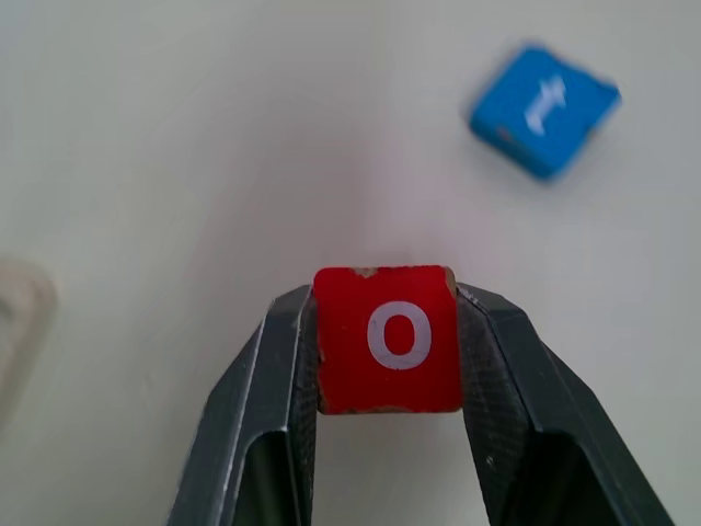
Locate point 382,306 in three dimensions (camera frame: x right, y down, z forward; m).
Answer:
(0.008, 0.010, 0.095)

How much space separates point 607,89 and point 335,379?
113 millimetres

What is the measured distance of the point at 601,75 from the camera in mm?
134

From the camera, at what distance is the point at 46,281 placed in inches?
5.07

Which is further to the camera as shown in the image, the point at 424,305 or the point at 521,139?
the point at 521,139

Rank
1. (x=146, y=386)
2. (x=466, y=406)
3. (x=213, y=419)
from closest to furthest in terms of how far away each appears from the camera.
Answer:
(x=213, y=419) < (x=466, y=406) < (x=146, y=386)

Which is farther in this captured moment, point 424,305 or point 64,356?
point 64,356

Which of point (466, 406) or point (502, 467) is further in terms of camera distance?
point (466, 406)

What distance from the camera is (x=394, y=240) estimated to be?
128 mm

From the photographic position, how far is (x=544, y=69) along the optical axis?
0.419 feet

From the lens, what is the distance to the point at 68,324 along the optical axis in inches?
4.95

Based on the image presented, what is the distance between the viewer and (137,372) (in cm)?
12.2

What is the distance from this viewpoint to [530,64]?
12.9 centimetres

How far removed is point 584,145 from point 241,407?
12.6cm

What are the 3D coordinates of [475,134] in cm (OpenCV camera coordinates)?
(4.1, -4.0, 13.4)

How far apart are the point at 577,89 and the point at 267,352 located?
0.12m

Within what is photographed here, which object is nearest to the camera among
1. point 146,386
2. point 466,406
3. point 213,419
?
point 213,419

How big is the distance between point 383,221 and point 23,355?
11.3 centimetres

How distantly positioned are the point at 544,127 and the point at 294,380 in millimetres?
106

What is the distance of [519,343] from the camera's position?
68 mm

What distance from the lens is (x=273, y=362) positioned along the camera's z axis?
0.07m

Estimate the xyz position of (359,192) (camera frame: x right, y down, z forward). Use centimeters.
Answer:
(0.5, -2.1, 13.2)
